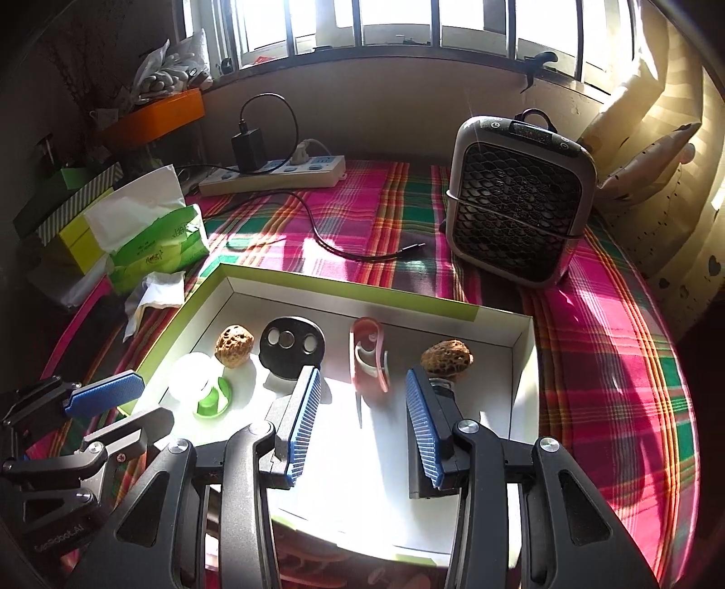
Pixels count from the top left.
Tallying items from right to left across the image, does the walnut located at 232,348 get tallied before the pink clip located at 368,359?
no
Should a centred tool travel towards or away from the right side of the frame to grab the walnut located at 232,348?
away from
